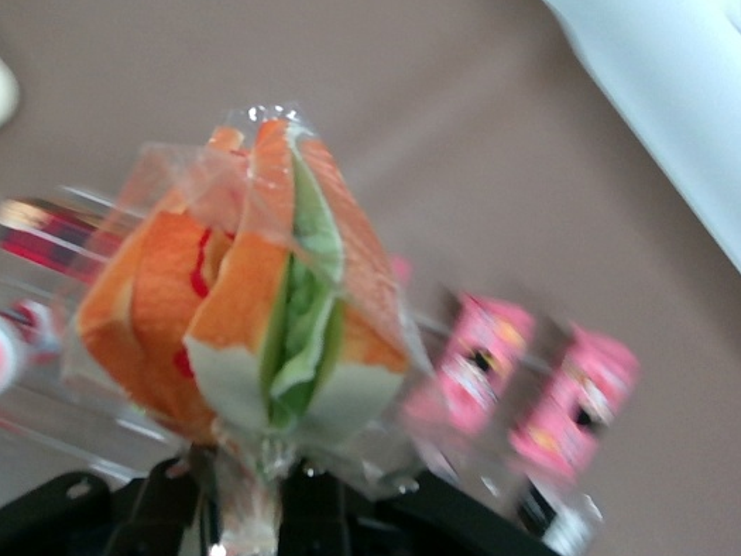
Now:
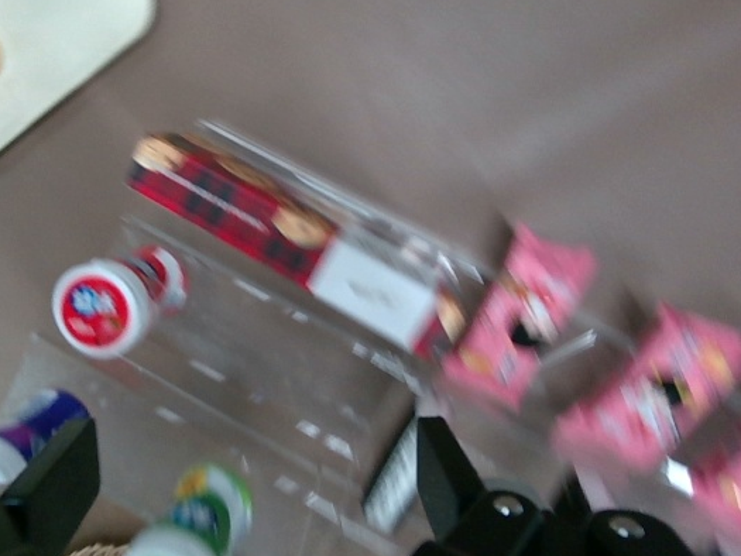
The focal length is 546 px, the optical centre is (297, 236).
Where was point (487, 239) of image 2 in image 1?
hidden
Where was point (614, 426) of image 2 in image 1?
[445, 399]
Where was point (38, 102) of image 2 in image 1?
out of view
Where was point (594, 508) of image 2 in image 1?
[433, 468]
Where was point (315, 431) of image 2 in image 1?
hidden
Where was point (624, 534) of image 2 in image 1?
on the gripper
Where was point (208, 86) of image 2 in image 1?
[70, 157]
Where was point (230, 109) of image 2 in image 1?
[93, 175]
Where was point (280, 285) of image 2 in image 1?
hidden
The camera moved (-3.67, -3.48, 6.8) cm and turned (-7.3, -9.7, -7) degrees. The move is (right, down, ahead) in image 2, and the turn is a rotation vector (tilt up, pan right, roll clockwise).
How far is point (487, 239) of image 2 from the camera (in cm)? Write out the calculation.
In image 1: hidden, so can't triangulate
Depth by eye ≈ 43.8 cm
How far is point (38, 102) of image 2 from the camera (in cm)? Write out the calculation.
In image 1: out of view, so can't triangulate
Depth by eye ≈ 48.8 cm
